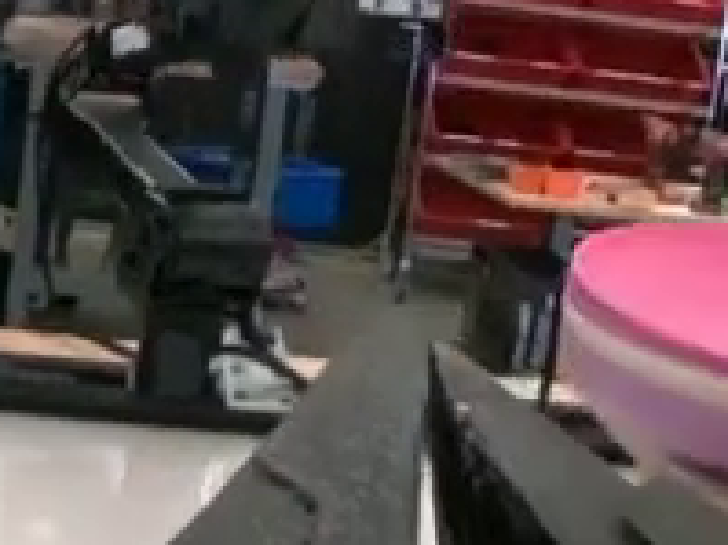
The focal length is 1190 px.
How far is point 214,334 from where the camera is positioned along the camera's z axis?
2.512 ft

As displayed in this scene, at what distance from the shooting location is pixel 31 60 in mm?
2635

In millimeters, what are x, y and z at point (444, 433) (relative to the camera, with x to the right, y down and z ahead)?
(6, 12, 91)

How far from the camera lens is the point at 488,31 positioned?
4161mm

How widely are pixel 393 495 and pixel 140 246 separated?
69.1cm

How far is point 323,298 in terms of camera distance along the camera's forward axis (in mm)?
4114

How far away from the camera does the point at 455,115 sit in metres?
4.16

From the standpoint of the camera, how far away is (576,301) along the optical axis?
0.44 meters

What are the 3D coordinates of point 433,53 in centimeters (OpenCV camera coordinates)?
(23.7, -77.3, 413.2)

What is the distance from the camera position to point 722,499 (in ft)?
1.26

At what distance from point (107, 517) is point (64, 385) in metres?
0.14

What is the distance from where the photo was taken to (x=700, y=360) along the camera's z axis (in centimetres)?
38.9

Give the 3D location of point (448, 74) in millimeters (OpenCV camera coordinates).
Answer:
(287, -693, 4120)

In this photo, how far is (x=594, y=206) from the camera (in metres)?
2.96
